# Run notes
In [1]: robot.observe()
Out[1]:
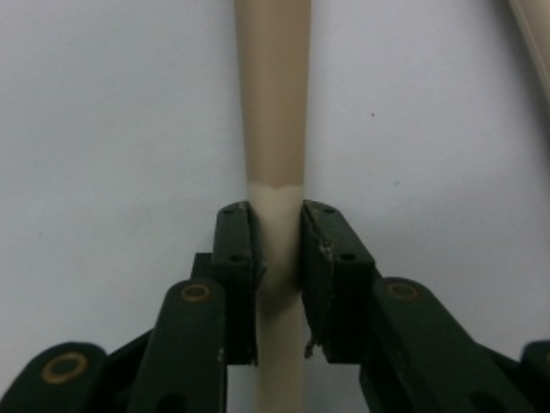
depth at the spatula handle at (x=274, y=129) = 88 millimeters
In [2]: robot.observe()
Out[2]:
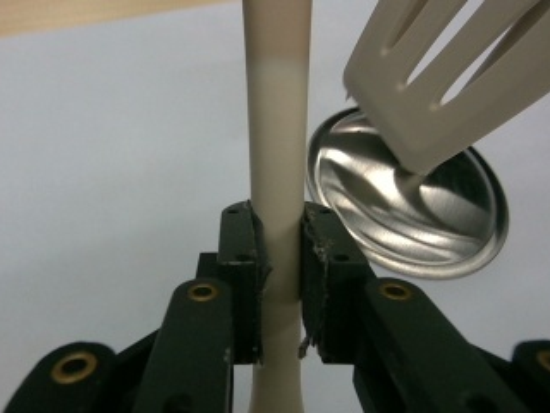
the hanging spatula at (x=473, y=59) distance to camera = 139 millimeters
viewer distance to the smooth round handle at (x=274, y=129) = 90 millimeters
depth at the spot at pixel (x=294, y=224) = 95 millimeters
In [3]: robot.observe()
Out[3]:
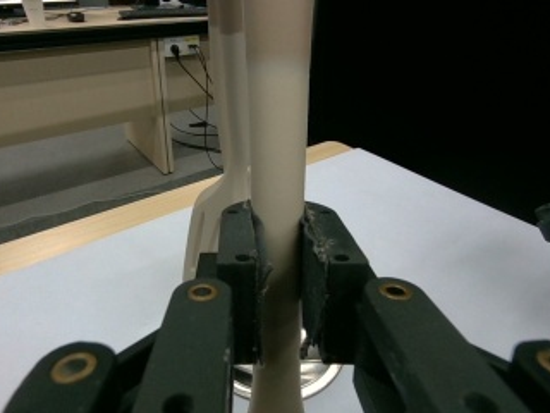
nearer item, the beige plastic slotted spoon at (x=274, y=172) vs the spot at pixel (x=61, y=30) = the beige plastic slotted spoon at (x=274, y=172)
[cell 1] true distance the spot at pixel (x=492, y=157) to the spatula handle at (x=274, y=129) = 81 millimeters
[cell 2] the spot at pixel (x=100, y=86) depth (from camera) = 275 millimeters
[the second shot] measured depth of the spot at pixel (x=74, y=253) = 205 millimeters
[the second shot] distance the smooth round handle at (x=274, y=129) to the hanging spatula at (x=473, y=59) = 93 millimeters
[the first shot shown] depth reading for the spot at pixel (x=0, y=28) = 118 millimeters
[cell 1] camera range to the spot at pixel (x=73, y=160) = 117 millimeters
